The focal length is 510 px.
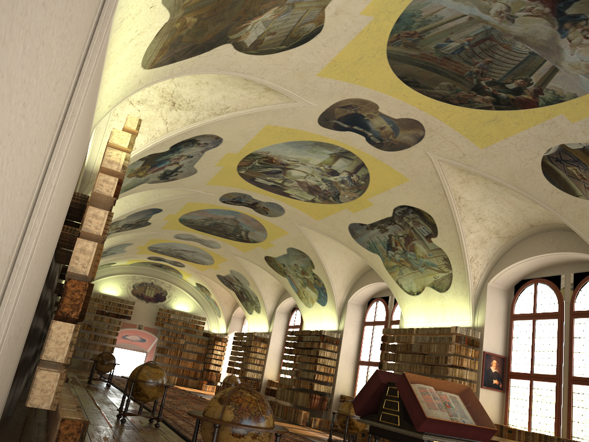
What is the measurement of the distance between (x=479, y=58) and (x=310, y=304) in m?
16.4

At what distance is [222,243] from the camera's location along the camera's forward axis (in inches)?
991

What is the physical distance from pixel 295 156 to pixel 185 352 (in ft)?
80.9

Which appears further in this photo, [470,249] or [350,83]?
[470,249]

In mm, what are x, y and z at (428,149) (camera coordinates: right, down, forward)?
(3199, -1935, 12149)

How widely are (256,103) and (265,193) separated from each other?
264 inches

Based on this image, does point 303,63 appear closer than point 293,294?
Yes

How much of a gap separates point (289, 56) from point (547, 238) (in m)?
8.73

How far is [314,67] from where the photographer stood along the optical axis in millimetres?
9460

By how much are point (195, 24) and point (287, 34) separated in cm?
204

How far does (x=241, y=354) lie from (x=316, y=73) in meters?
22.0

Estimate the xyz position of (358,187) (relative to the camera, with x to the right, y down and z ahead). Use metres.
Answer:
(1.88, -1.28, 15.10)

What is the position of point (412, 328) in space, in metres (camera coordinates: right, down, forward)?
(3.66, 3.02, 15.88)

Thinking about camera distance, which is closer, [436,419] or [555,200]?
[436,419]

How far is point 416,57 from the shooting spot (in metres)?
9.19

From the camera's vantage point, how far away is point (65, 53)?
9.12 ft

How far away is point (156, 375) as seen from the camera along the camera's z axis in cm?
1204

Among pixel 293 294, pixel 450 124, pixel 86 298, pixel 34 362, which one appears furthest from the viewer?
pixel 293 294

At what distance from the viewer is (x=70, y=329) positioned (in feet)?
21.4

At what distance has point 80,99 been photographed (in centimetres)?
357

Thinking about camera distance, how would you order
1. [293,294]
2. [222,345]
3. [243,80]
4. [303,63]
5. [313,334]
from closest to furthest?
[303,63], [243,80], [313,334], [293,294], [222,345]

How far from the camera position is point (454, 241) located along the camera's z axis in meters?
14.5

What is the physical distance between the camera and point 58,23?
226cm
